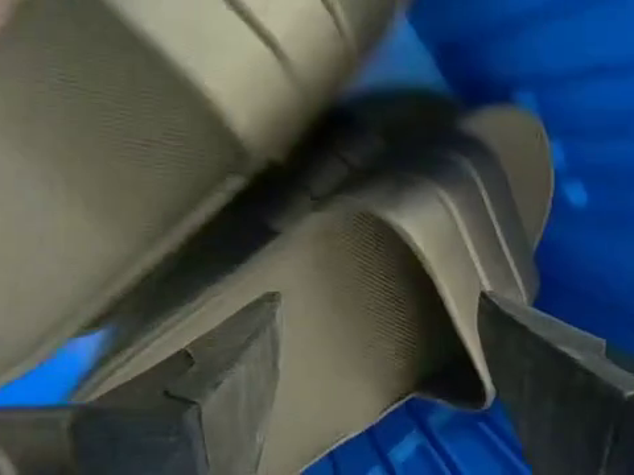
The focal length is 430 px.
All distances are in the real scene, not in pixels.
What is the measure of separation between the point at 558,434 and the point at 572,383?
0.036ft

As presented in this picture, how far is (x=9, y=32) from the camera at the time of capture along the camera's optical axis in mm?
154

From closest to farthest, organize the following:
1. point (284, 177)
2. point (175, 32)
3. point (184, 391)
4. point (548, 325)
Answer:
1. point (184, 391)
2. point (548, 325)
3. point (175, 32)
4. point (284, 177)

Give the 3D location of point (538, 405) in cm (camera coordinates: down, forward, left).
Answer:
(3.2, 7.7, -4.1)

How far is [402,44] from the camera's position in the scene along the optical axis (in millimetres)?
227

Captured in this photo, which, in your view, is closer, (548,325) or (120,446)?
(120,446)

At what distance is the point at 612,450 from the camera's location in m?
0.06

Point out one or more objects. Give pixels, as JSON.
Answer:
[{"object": "black slide", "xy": [366, 264]}]

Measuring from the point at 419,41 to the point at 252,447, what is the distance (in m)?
0.22

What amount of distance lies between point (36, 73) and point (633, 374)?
195 mm

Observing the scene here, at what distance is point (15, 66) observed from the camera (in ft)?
0.52

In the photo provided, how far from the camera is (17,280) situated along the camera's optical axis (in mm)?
179

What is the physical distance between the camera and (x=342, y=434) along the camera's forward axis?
26.9 cm

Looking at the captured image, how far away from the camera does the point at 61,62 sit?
16.0 centimetres

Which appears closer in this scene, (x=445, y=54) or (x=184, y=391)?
(x=184, y=391)

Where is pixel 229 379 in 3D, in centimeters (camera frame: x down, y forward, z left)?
(2.1, 6.5, 1.3)

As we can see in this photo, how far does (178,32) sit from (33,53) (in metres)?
0.05

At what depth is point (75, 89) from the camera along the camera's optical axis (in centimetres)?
16.4
